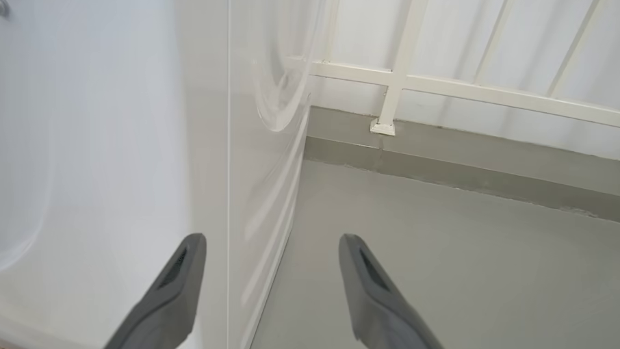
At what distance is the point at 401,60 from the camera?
1044mm

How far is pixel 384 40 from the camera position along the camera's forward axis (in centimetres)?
108.4

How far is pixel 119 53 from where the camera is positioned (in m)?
0.128

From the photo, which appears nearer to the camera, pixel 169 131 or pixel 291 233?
pixel 169 131

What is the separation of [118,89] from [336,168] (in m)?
0.907

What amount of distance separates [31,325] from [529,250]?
0.946 metres

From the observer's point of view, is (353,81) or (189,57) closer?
(189,57)

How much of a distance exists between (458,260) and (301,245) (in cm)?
34.0

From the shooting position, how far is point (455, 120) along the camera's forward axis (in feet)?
4.010

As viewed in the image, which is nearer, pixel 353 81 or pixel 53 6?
pixel 53 6

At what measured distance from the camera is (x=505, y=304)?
25.80 inches

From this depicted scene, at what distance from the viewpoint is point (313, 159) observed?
105.5 centimetres

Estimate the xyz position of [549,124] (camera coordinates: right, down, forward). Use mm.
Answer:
(749, -153, 1177)

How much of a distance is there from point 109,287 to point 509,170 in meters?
1.051

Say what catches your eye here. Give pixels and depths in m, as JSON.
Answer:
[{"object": "white railing", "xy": [441, 81], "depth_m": 1.059}]

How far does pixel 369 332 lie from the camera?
0.082m

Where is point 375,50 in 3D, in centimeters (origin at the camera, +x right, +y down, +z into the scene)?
(19.1, -36.9, 110.1)

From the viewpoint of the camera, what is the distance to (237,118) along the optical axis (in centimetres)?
21.0
